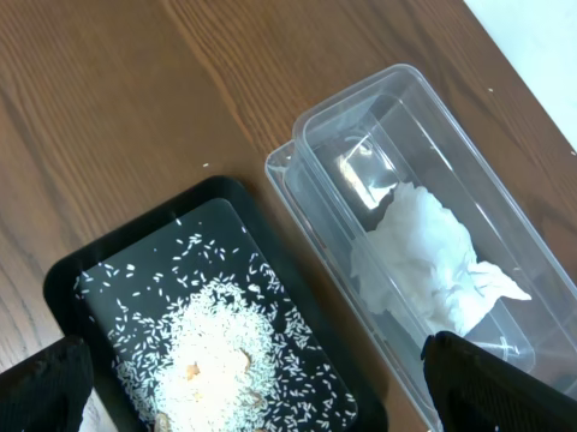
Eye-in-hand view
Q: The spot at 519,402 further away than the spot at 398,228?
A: No
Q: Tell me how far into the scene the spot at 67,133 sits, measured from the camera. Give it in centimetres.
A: 37 centimeters
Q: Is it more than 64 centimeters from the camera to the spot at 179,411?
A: No
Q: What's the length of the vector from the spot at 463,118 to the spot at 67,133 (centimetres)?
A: 45 centimeters
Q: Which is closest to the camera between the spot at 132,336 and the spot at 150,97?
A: The spot at 132,336
